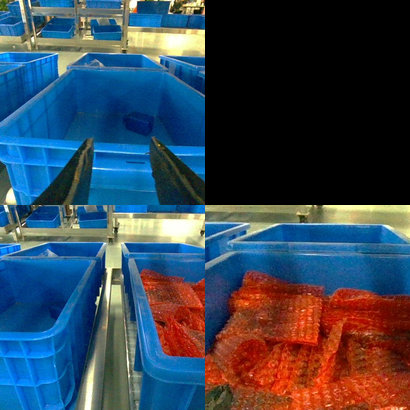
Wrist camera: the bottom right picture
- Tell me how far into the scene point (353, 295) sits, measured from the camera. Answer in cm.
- 47.9 cm or so.
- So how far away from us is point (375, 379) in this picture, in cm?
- Roughly 29.8 cm from the viewpoint.
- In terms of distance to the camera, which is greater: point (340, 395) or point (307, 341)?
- Point (307, 341), by depth.
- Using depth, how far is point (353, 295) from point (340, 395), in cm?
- 21.5 cm
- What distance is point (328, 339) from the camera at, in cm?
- Estimated at 41.7 cm.
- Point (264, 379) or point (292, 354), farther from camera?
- Point (292, 354) is deeper.
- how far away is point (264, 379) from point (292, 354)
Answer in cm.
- It's about 7.2 cm.
